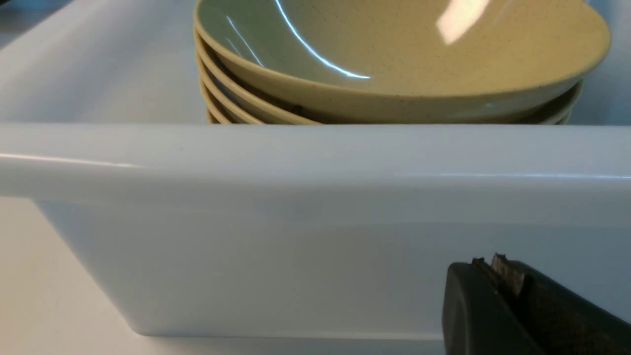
Prompt: What's the camera's distance to point (160,88)?
Response: 32.3 centimetres

Prompt: What's the camera's distance to point (567,217)?
Response: 12.6 centimetres

Prompt: What's the camera's distance to point (331,280)?
Response: 19.3 centimetres

Prompt: What's the camera's distance to point (563,257)?
Response: 17.2 centimetres

Prompt: What's the camera's distance to point (161,331)?
Response: 24.4 centimetres

Prompt: What's the camera's distance to point (15,255)?
Response: 30.3 centimetres

